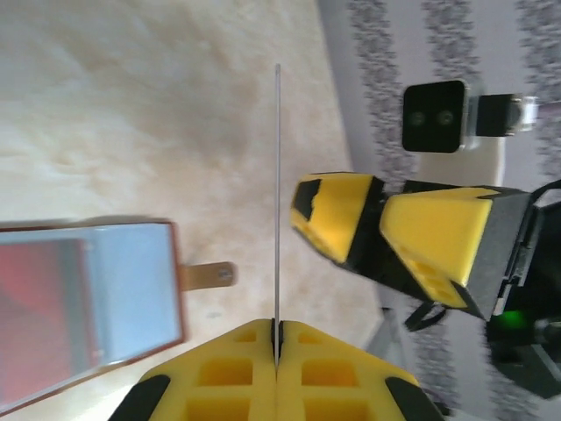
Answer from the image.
Estimate how far the surface at (227, 185) lies from the brown strap seen at (206, 274) in the physical scene. Answer in millimeters. 109
What's the depth of the brown strap seen at (206, 274) in this frame? Answer in millimeters. 303
Work out how far the surface at (427, 216) is from the camera's viewpoint. Answer in millimeters. 130
How far back is the surface at (227, 185) relative to the surface at (444, 152), as seen by the camera? Answer in millimeters. 169
